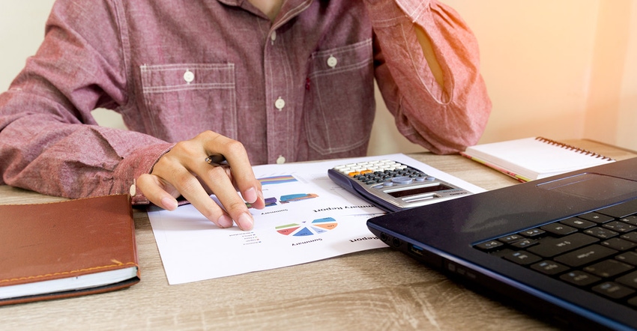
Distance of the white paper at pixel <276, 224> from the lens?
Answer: 75.5cm
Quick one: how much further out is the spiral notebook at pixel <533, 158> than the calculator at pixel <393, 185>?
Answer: 13.3cm
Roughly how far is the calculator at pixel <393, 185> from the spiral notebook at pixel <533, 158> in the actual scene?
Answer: 22.1cm
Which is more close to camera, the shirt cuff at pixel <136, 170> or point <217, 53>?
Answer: the shirt cuff at pixel <136, 170>
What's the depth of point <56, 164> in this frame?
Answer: 86.9cm
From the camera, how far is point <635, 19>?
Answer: 119.9cm
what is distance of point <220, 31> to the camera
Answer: 115.6cm
